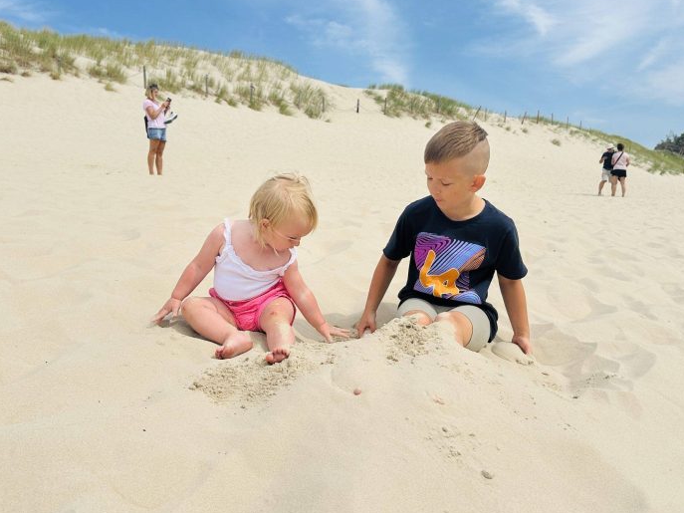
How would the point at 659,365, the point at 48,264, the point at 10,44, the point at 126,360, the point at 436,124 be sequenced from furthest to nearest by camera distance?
the point at 436,124, the point at 10,44, the point at 48,264, the point at 659,365, the point at 126,360

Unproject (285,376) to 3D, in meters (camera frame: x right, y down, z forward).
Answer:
(-0.19, 0.40, 1.82)

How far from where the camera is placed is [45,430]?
1450mm

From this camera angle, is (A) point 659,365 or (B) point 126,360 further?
(A) point 659,365

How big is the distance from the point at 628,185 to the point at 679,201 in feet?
22.9

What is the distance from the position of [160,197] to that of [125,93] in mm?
13132

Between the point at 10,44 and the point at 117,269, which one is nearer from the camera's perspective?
the point at 117,269

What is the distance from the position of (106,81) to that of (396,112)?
1259 centimetres

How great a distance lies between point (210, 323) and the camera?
2320 millimetres

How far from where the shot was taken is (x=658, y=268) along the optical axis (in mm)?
4452

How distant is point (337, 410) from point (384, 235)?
3.31 metres

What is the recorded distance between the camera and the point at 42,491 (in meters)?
1.24

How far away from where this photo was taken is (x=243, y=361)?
2.02 m

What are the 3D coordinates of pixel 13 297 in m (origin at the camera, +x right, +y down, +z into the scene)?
(-1.48, 0.18, 2.44)

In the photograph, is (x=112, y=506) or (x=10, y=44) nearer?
(x=112, y=506)

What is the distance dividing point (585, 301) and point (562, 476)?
2.26 metres

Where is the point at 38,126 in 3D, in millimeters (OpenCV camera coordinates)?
(-7232, -3106, 12929)

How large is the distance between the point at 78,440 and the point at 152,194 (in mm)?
4532

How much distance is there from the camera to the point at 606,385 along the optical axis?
2109 mm

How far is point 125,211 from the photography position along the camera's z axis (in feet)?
15.3

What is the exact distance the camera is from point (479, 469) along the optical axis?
1.35 m

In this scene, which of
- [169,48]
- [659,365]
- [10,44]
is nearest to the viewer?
[659,365]

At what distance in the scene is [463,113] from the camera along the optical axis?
27.8 meters
